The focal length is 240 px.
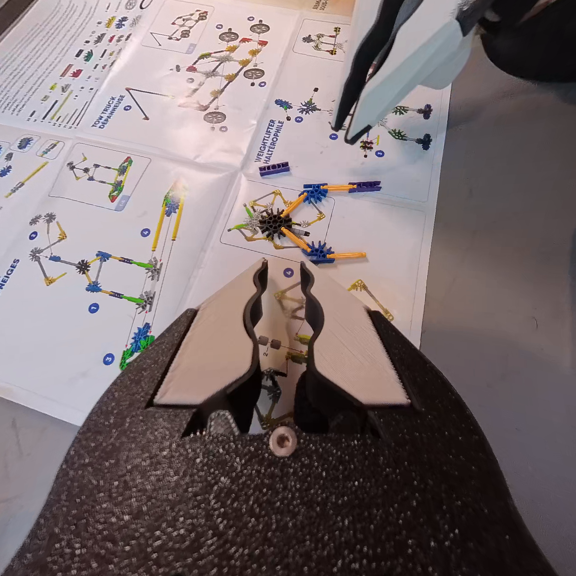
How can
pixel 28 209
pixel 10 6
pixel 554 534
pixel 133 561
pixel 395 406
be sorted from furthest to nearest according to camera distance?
1. pixel 10 6
2. pixel 28 209
3. pixel 554 534
4. pixel 395 406
5. pixel 133 561

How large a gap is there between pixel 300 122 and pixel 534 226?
0.602 ft

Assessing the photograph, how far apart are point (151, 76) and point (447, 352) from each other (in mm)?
325

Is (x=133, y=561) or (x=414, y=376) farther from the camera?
(x=414, y=376)

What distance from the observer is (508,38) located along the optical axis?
19.5 cm

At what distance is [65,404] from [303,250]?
16.8 cm

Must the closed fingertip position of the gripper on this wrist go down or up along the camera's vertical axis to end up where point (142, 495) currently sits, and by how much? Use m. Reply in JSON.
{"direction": "down", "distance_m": 0.052}

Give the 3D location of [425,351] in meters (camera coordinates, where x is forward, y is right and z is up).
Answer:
(0.141, 0.080, -0.037)

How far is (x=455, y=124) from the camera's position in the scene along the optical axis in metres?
0.189

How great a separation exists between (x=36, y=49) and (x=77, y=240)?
23.1cm

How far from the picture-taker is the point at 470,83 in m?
0.200

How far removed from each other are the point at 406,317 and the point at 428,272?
34mm

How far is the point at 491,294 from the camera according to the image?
14.9 centimetres

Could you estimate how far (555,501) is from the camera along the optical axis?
117 millimetres

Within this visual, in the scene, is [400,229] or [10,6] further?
[10,6]

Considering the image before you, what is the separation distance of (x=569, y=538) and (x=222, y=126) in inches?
12.68

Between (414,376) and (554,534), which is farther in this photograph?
(554,534)

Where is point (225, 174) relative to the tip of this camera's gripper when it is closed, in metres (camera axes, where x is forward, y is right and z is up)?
(0.032, -0.048, 0.072)

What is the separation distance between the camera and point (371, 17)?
12.9 centimetres

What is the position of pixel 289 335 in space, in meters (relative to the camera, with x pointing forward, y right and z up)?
(0.147, 0.001, -0.029)

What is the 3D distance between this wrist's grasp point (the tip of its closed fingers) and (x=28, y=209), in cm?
20.2

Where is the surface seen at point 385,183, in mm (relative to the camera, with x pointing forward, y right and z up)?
(176, 71, 76)

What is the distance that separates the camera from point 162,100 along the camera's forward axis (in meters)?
0.209

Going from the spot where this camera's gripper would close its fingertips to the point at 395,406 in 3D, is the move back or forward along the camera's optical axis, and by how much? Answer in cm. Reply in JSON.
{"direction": "back", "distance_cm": 8.9}

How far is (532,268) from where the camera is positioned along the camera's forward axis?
15.2 cm

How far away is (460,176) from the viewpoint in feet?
0.574

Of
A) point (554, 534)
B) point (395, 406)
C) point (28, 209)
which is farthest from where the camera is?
point (28, 209)
